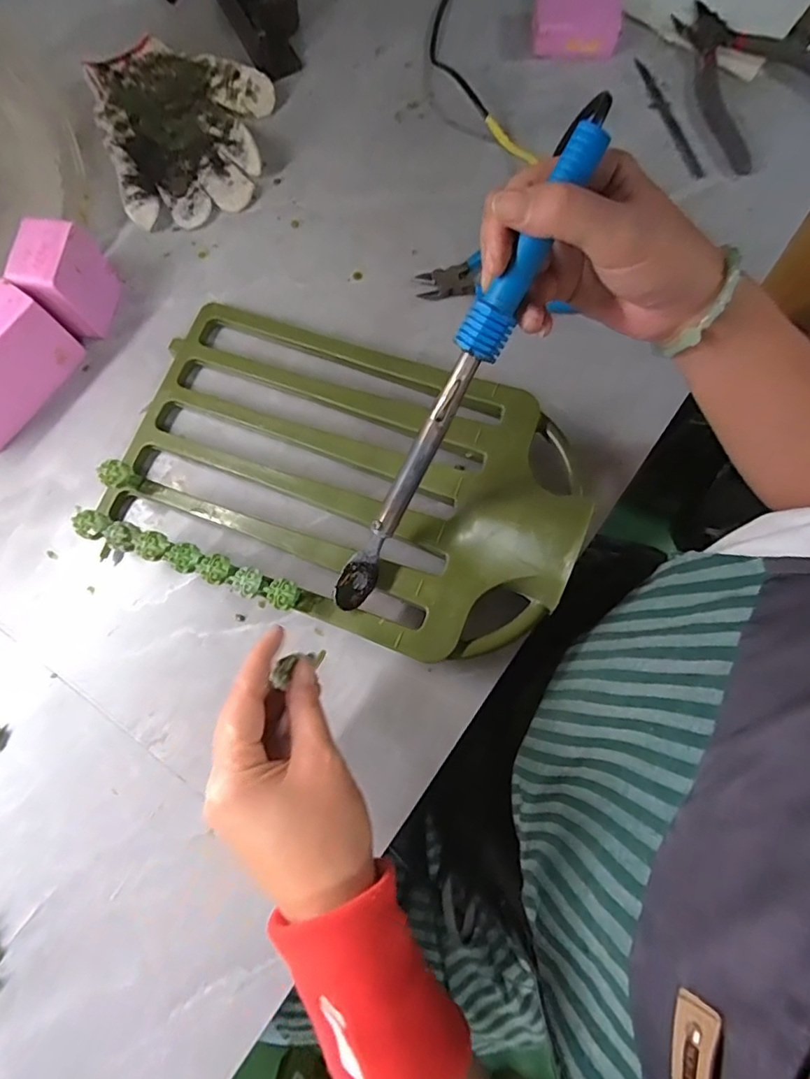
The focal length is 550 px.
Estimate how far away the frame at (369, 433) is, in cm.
38.6
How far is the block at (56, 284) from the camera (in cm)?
42.0
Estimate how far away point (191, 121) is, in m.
0.474
